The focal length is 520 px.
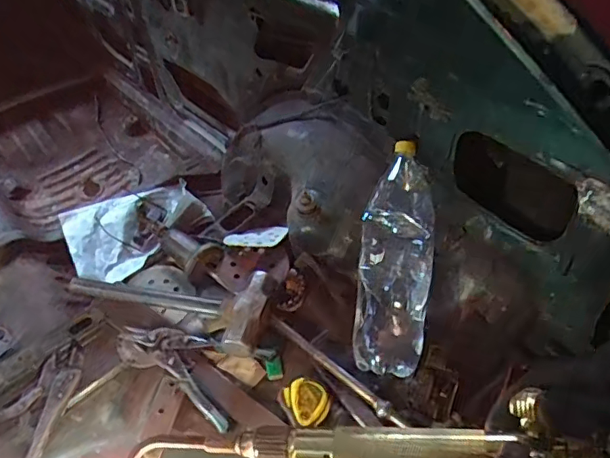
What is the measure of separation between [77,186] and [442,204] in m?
1.39

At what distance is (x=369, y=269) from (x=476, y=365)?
23.1 cm

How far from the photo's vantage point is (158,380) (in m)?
0.78

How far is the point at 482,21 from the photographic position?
53.4 cm

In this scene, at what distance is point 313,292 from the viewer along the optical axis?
2.861 ft

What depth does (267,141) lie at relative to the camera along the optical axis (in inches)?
39.31

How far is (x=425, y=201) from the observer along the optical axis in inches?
31.53

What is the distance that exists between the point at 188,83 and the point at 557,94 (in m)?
1.27

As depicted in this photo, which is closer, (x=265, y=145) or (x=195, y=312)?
(x=195, y=312)

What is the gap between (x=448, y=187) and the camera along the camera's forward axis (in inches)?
31.75

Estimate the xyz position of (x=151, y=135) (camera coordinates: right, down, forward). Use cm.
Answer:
(-55.1, -33.6, 187.1)

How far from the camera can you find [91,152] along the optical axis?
6.452ft

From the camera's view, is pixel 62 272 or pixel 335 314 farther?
pixel 62 272

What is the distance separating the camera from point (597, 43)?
510 millimetres

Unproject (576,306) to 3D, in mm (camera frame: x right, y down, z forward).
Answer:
(371, 105, 711)

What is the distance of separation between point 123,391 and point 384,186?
0.51 metres

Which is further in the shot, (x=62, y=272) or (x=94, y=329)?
(x=62, y=272)

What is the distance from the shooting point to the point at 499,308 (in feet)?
2.53

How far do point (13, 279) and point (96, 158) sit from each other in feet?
2.87

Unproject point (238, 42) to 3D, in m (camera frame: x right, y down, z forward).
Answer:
(-0.153, -0.431, 1.206)

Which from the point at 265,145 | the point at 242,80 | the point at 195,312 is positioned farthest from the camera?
the point at 242,80

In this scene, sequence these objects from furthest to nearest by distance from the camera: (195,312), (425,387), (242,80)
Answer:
1. (242,80)
2. (195,312)
3. (425,387)

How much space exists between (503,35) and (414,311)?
407 mm
